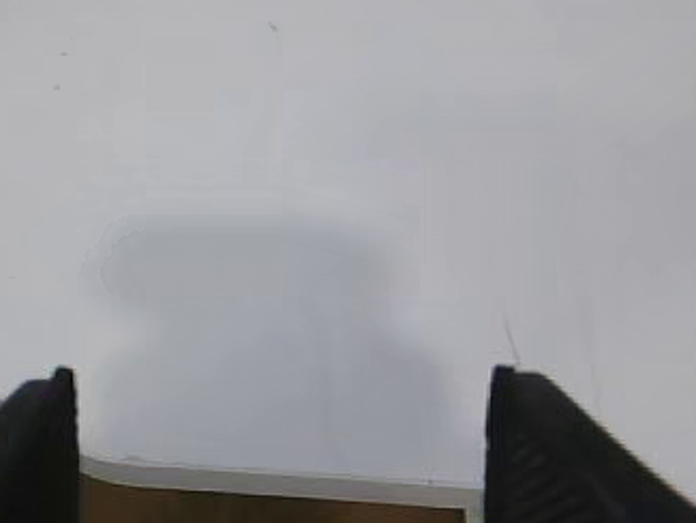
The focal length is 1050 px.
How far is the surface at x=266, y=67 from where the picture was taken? 42.6 centimetres
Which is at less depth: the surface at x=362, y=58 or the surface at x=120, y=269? the surface at x=120, y=269
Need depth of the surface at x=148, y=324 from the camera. 35.6 centimetres
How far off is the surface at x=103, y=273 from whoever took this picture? 36.5 centimetres
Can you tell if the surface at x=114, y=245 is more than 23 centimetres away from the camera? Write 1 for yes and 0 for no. 1
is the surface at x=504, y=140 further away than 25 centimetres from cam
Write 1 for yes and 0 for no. 1
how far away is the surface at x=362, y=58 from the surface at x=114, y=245 13.4 centimetres
